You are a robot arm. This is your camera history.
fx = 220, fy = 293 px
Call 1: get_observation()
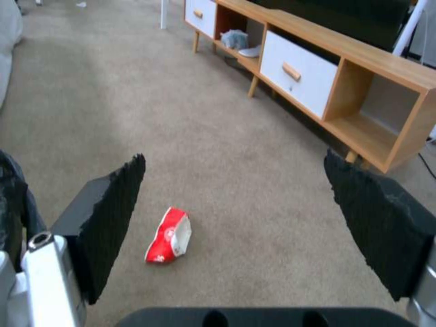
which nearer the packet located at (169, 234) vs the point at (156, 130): The packet located at (169, 234).
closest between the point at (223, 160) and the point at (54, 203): The point at (54, 203).
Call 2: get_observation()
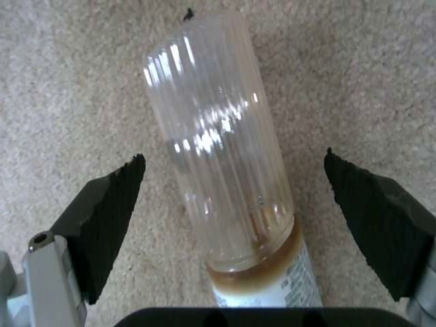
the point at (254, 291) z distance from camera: 9.8 centimetres.
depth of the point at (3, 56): 16.4 centimetres.
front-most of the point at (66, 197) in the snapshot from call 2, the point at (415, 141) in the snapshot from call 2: The point at (415, 141) in the snapshot from call 2.
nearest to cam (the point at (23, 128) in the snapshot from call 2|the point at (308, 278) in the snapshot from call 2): The point at (308, 278) in the snapshot from call 2.
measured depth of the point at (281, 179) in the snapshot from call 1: 95.5 centimetres.
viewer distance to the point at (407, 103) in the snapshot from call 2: 11.5 centimetres.
